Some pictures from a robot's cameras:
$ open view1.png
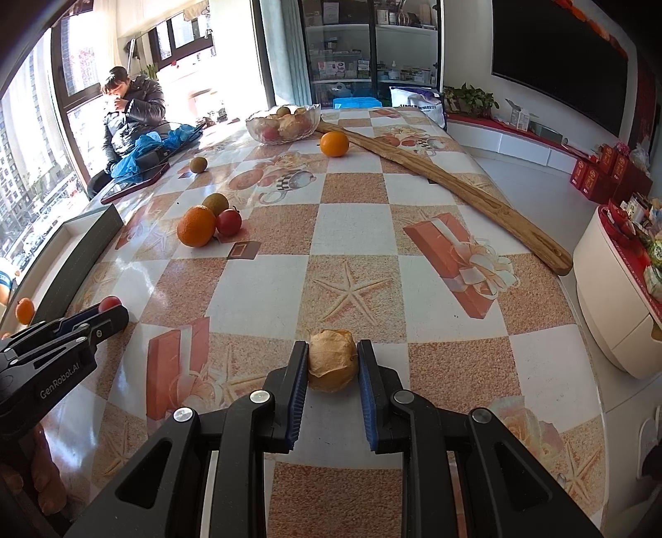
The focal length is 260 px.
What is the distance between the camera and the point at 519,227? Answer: 0.17 m
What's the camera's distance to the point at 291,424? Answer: 0.07 m
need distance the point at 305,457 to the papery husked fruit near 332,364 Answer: 0.05 m
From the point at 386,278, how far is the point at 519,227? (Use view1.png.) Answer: 0.13 m
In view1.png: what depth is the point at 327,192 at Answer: 0.23 m
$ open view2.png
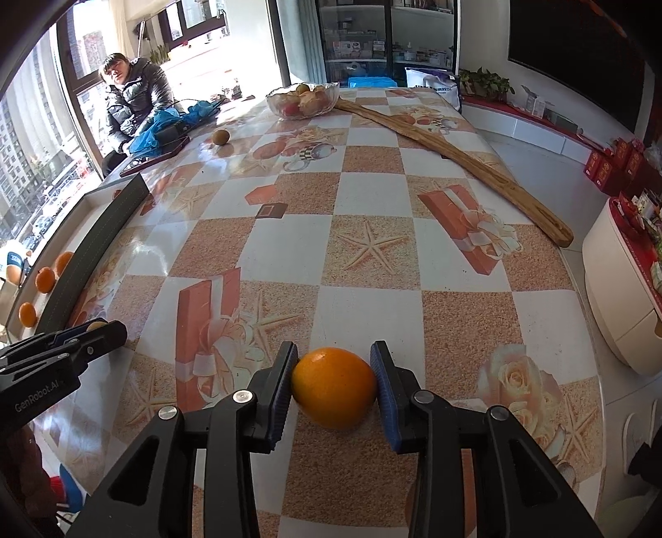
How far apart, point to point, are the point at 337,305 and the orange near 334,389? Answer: 0.07 m
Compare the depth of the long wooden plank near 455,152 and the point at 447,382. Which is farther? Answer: The long wooden plank near 455,152
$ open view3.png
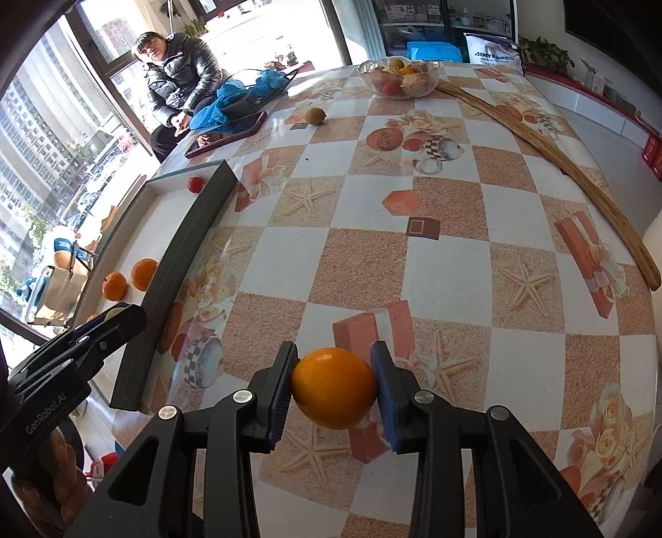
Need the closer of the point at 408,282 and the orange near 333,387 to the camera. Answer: The orange near 333,387
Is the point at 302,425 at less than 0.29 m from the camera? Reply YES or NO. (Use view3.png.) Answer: YES
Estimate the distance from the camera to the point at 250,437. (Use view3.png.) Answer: 0.06 m
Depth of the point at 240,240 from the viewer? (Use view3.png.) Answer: 0.23 m
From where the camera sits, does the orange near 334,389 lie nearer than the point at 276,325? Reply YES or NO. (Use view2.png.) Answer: YES
